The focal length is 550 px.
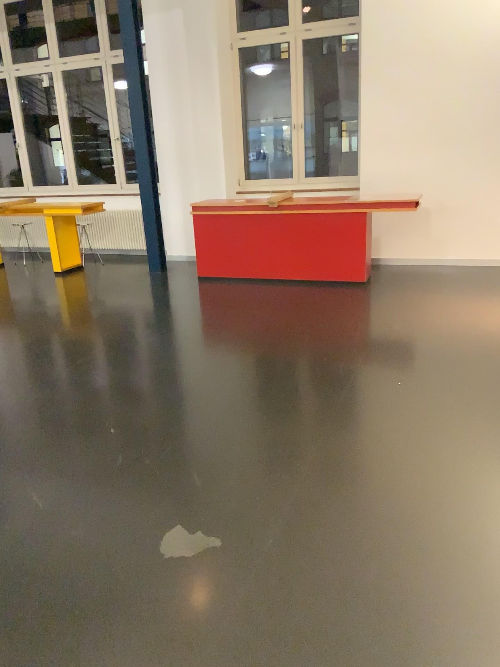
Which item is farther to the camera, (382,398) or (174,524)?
(382,398)

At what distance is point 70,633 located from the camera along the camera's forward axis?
176 cm

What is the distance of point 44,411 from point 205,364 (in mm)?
1121

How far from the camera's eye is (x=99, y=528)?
7.38 ft

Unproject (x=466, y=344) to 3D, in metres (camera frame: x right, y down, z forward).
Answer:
(1.58, 0.13, 4.02)

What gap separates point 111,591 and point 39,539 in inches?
18.3

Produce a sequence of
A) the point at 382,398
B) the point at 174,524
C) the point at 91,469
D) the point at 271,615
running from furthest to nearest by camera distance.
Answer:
1. the point at 382,398
2. the point at 91,469
3. the point at 174,524
4. the point at 271,615

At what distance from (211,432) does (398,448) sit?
0.97 metres

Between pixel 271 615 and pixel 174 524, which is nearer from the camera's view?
pixel 271 615

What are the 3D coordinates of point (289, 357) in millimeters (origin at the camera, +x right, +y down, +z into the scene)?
(290, 222, 3994)

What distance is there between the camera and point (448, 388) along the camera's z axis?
10.9ft

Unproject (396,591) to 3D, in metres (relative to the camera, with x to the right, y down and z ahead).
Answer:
(0.49, 0.89, 1.85)

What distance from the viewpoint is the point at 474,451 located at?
2646mm

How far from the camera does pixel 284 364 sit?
3.86 m

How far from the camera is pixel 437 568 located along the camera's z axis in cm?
194

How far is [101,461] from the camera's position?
2.74 metres

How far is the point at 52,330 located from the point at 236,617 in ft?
11.8

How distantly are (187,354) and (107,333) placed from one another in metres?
0.94

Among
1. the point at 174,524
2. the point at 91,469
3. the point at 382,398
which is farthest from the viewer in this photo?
the point at 382,398

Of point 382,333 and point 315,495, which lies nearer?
point 315,495

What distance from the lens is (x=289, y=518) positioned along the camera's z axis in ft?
7.38

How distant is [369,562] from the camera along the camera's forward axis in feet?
6.51

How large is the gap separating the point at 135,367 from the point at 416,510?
2288mm
